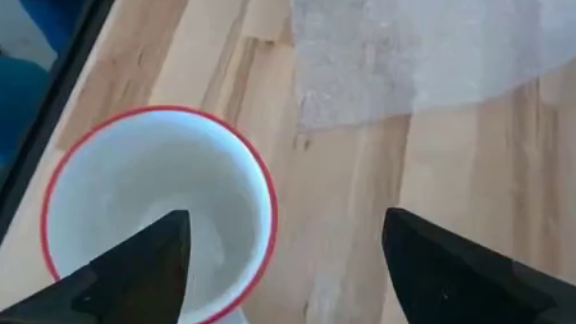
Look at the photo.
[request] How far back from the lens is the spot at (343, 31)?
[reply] About 314 millimeters
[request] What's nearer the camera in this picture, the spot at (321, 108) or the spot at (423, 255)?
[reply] The spot at (423, 255)
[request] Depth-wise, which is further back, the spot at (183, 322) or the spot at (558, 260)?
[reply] The spot at (558, 260)
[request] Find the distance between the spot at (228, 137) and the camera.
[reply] About 160 millimeters
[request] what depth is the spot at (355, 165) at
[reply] About 278 millimeters
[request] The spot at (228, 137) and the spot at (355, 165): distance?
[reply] About 136 millimeters
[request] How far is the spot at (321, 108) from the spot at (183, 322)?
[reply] About 186 millimeters
